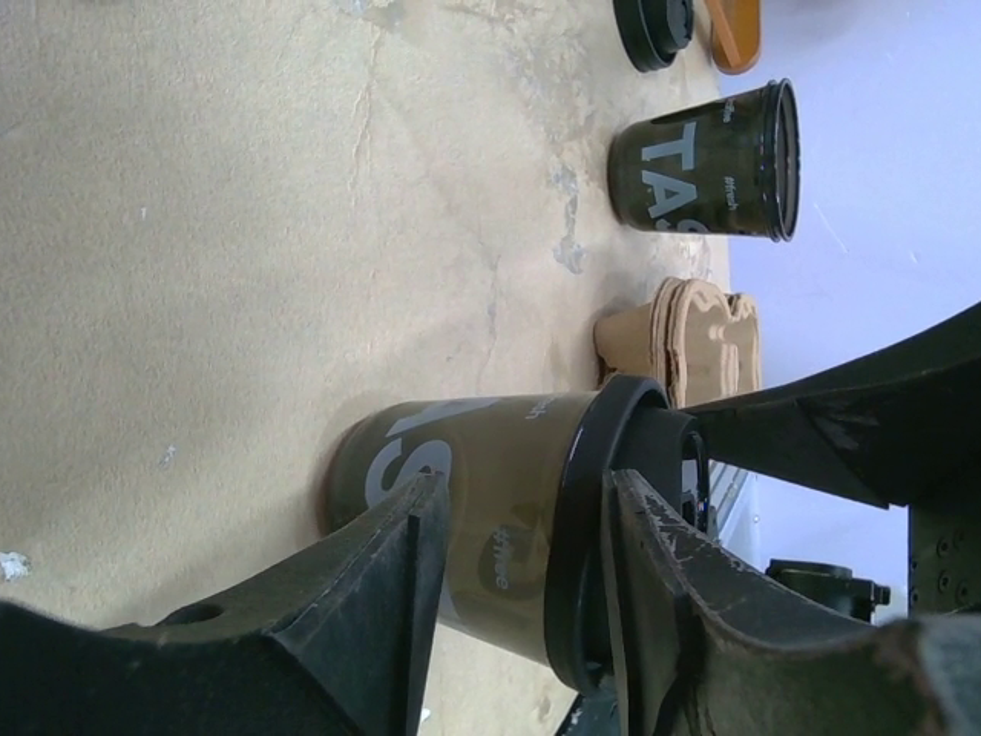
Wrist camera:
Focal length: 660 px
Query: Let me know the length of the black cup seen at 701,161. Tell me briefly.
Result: Roughly 111 mm.
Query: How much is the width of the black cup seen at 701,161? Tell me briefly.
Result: 69 mm wide.
